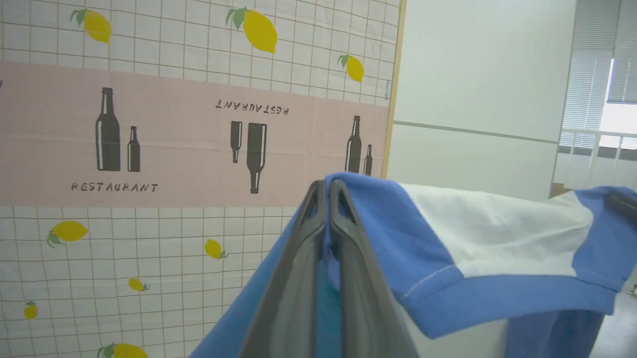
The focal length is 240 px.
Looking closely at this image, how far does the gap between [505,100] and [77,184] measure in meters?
1.508

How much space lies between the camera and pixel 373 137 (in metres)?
0.709

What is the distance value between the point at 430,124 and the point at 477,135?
26.7 cm

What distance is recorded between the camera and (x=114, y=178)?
53.6 centimetres

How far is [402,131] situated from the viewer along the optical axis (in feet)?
3.010

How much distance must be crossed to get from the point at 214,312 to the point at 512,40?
59.93 inches

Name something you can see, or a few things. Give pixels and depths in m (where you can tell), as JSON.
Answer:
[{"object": "screen", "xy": [149, 149], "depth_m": 0.549}, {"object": "garment", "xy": [497, 234]}, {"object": "plain white wall", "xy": [477, 74], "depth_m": 0.990}]

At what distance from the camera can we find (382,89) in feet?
2.306

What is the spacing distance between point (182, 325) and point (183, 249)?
21.7 centimetres

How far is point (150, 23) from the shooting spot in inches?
20.28

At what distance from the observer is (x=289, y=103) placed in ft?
2.062

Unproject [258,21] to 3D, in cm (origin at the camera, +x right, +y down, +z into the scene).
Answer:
(-14.0, -35.7, 58.0)

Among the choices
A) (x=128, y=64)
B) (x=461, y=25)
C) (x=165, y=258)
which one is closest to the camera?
(x=128, y=64)

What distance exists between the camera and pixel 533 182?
1208 millimetres

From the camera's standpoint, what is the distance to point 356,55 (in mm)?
664

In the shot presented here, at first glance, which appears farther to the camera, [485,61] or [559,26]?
[559,26]

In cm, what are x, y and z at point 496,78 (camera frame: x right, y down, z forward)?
(77.4, -39.3, 102.4)

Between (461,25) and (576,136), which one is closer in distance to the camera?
(461,25)
